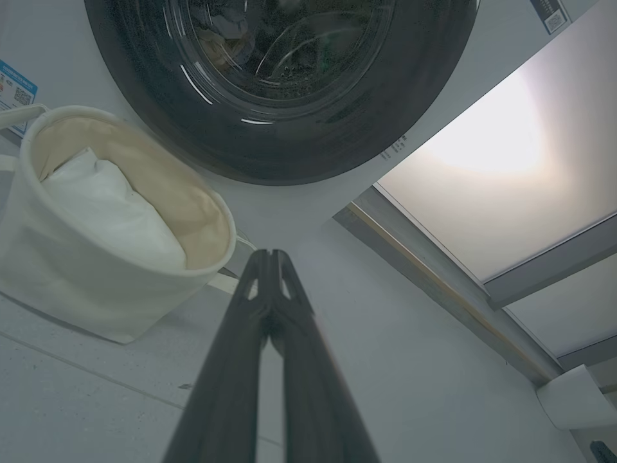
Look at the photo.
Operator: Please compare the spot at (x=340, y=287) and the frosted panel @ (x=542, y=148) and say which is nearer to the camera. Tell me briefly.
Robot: The spot at (x=340, y=287).
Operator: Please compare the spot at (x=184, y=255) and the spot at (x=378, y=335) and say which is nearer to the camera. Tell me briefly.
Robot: The spot at (x=184, y=255).
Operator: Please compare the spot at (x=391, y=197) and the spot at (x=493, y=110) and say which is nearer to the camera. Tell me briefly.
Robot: The spot at (x=493, y=110).
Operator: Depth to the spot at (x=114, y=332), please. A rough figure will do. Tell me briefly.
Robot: 0.46 metres from the camera.
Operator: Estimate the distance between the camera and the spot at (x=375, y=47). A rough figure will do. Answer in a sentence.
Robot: The spot at (x=375, y=47) sits about 0.43 metres away.
